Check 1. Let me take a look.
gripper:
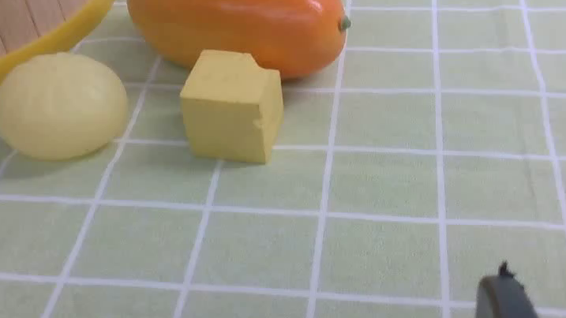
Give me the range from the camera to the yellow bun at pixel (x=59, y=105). About 308 mm
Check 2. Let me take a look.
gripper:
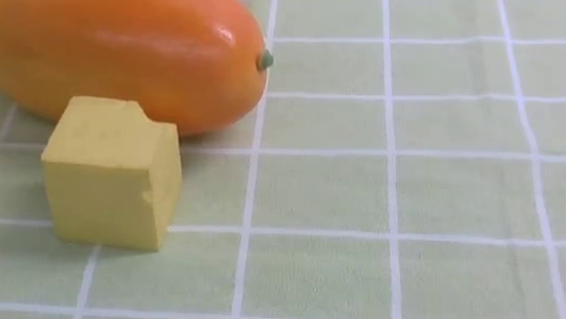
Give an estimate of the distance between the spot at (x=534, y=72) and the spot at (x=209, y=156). About 124 mm
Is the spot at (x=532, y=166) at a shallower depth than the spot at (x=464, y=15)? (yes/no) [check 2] Yes
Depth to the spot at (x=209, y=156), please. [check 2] About 341 mm
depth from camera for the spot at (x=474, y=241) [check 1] About 270 mm
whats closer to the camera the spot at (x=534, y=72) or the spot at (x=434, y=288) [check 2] The spot at (x=434, y=288)
